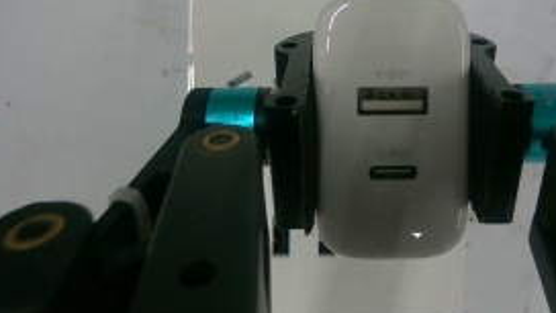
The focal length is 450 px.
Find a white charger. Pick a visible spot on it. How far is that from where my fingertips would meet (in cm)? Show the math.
Where the fingertips would meet: pixel (380, 119), depth ≈ 11.2 cm
White charger: pixel (391, 37), depth ≈ 9.4 cm
Ahead = object depth - fingertip depth = 9.4 - 11.2 = -1.8 cm
Right of the fingertips ≈ 0.1 cm
Down from the fingertips ≈ -1.8 cm
Total distance = sqrt(ahead^2 + right^2 + down^2) = sqrt((-1.8)^2 + 0.1^2 + (-1.8)^2) = 2.5 cm
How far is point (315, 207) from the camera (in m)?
0.10
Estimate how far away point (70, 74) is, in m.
0.16
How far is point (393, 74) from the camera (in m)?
0.09
